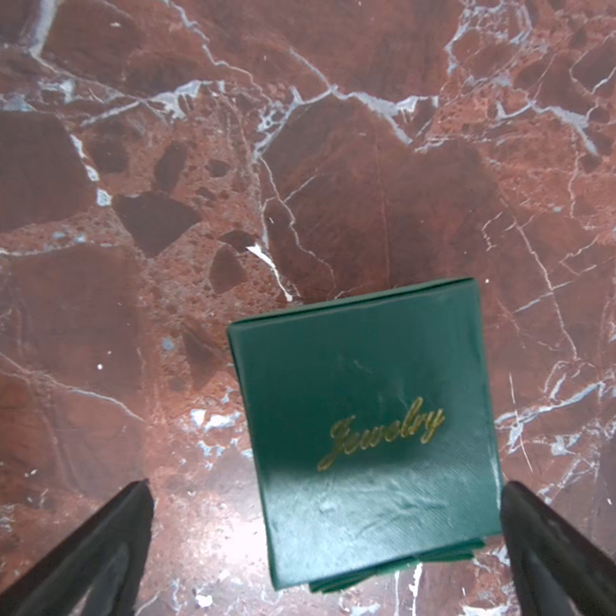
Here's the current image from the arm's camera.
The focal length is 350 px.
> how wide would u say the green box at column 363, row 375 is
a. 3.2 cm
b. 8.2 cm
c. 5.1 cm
b. 8.2 cm
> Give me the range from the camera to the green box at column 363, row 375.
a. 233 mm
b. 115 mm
b. 115 mm
